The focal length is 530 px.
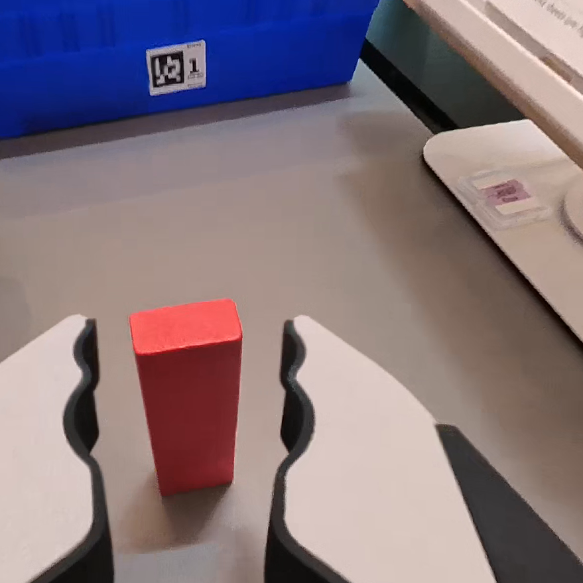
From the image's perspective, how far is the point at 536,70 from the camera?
22.1 cm

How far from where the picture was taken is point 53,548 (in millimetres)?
62

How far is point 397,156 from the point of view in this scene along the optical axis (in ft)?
1.237

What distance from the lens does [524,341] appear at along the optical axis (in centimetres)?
27.5

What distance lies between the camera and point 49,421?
0.083 metres
